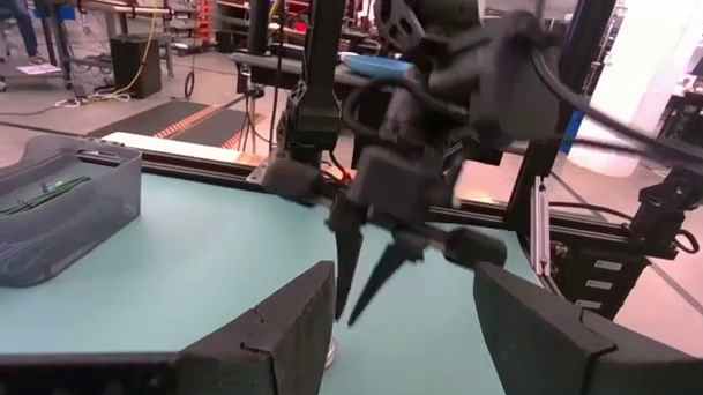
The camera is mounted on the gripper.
> If you want to line up with the translucent grey bin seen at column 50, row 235, is it a left or a right move? Answer in JSON.
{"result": "left"}
> Teleop check — nudging the hand 0.37 m forward, would it still be short of the translucent grey bin? Answer in JSON.
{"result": false}
